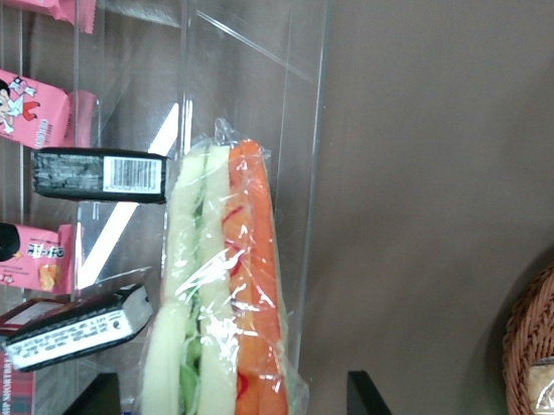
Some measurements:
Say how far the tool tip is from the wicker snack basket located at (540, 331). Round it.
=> about 0.31 m
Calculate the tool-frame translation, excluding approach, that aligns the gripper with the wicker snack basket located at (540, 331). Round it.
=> 0.25 m right, then 0.05 m down
